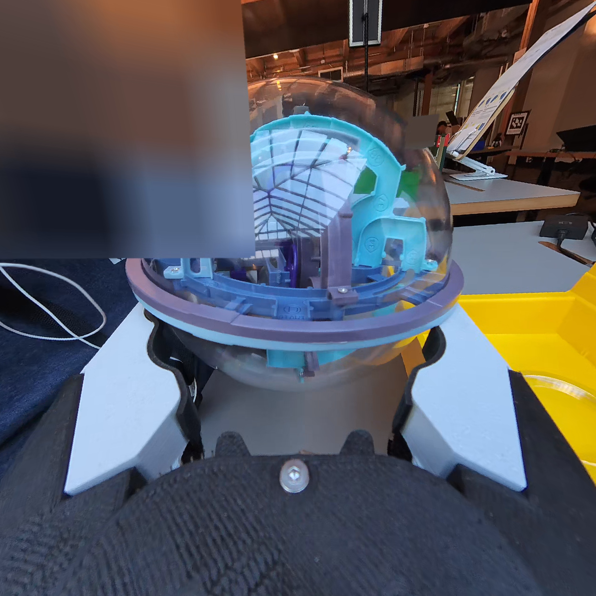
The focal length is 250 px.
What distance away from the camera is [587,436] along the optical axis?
0.20 m

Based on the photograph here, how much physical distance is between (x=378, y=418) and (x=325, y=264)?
206 millimetres

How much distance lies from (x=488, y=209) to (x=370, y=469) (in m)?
0.85

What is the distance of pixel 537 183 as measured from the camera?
229.4 cm

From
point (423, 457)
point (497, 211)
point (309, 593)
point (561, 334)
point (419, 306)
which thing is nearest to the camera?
point (309, 593)

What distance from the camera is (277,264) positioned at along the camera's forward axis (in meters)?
0.09

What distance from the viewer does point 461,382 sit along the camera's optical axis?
73 millimetres

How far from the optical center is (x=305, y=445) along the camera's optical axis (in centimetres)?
22.5

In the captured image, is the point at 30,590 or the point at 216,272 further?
the point at 216,272

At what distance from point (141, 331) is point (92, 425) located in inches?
1.44

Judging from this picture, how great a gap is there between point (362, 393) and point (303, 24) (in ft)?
19.14

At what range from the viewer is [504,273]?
1.467 feet

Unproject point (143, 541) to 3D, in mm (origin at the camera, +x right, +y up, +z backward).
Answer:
(-26, -41, -42)

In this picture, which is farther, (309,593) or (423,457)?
(423,457)

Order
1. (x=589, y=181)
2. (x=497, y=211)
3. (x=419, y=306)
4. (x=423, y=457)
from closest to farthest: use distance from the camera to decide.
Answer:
(x=423, y=457)
(x=419, y=306)
(x=497, y=211)
(x=589, y=181)

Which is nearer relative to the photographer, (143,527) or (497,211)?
(143,527)

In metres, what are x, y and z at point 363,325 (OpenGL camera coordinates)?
(0.020, -0.008, -0.078)

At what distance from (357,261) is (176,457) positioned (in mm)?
84

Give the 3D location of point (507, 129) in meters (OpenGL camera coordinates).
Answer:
(3.330, 2.675, -4.037)

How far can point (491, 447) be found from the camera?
5.8 cm

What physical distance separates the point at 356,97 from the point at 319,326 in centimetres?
9.6

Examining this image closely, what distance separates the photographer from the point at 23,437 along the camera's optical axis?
6.69 inches

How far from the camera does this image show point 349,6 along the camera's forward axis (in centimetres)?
188.0
